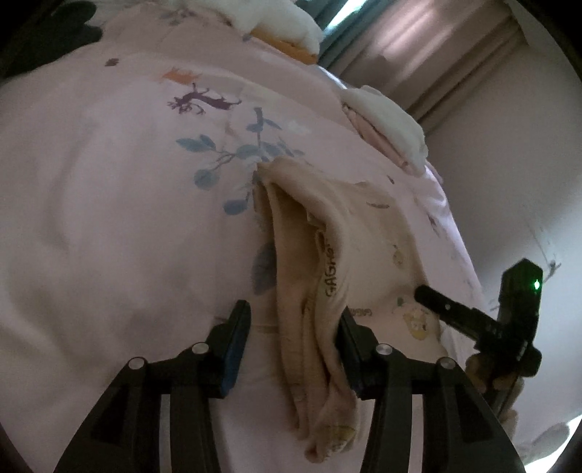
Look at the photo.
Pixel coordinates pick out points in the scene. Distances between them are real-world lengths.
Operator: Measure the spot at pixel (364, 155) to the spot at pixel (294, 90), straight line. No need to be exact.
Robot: Approximately 0.21 m.
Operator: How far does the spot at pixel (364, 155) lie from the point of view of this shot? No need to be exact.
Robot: Approximately 0.43 m.
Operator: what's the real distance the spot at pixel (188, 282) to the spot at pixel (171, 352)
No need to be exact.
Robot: Approximately 0.04 m.
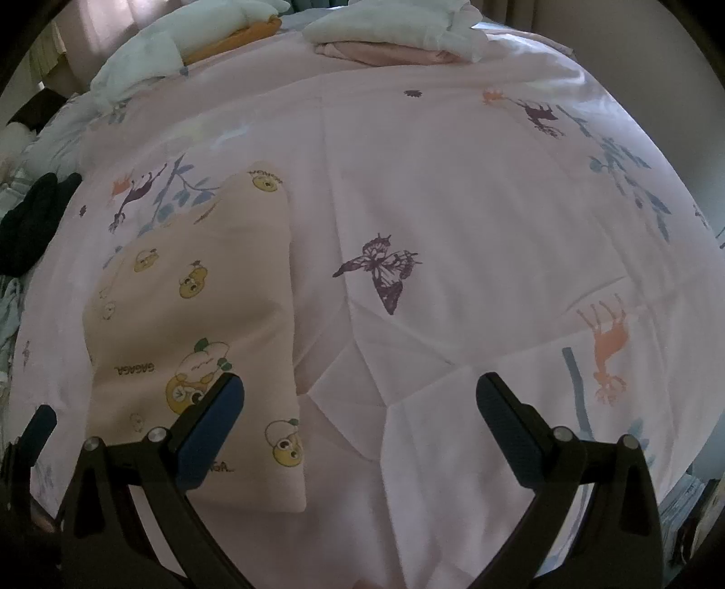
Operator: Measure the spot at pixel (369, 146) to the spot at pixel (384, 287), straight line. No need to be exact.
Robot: Approximately 0.16 m.
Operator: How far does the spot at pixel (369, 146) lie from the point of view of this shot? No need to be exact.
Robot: Approximately 0.26 m.
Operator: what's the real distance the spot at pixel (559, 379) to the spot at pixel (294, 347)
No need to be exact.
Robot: Approximately 0.18 m.
